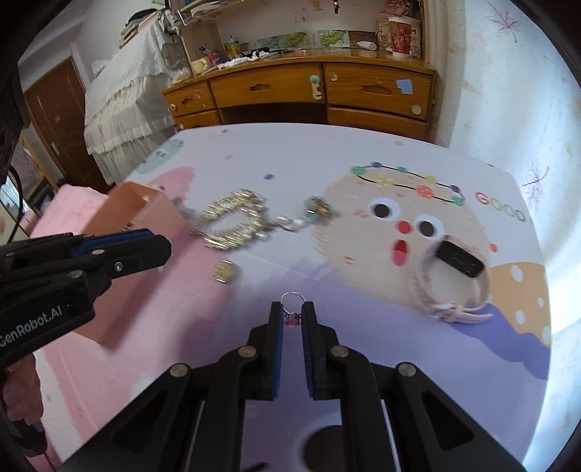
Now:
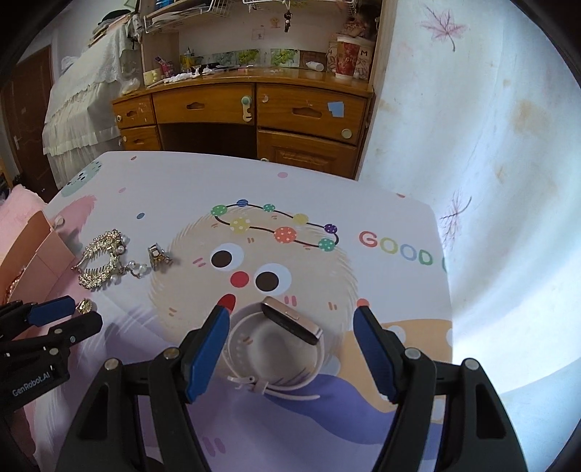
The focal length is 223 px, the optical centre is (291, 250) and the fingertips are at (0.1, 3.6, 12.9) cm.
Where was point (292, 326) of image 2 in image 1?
[467, 260]
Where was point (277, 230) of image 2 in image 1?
[417, 187]
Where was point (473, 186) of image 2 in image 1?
[549, 158]
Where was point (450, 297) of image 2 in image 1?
[540, 248]
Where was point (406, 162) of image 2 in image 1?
[489, 137]
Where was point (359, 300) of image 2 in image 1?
[490, 244]
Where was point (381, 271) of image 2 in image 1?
[497, 223]
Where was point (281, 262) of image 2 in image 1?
[431, 213]
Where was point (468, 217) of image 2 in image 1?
[548, 183]
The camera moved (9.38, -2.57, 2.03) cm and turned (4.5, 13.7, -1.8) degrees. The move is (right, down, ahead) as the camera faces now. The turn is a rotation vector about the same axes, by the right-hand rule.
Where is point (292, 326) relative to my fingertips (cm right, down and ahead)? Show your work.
In image 1: (467, 260)
Lens distortion: too large to triangulate
Depth ≈ 13.3 cm
Right of the camera ≈ 0.1 cm
Down from the camera ≈ 4.8 cm
Offset = (right, down, depth) - fingertips = (0.1, 4.8, 13.3) - (0.1, 3.6, 12.9) = (0.0, 1.2, 0.4) cm
Between the fingers? maybe
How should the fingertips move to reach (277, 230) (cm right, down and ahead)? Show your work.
In image 1: (417, 187)
Lens distortion: too large to triangulate
Depth ≈ 20.6 cm
Right of the camera = (x - centre x) × depth / focal length = (277 - 291) × 20.6 / 223 = -1.3 cm
Down from the camera = (y - centre y) × depth / focal length = (230 - 250) × 20.6 / 223 = -1.8 cm
Offset = (right, down, depth) - fingertips = (-1.3, -1.8, 20.6) - (0.1, 3.6, 12.9) = (-1.4, -5.4, 7.7) cm
Between the fingers? no
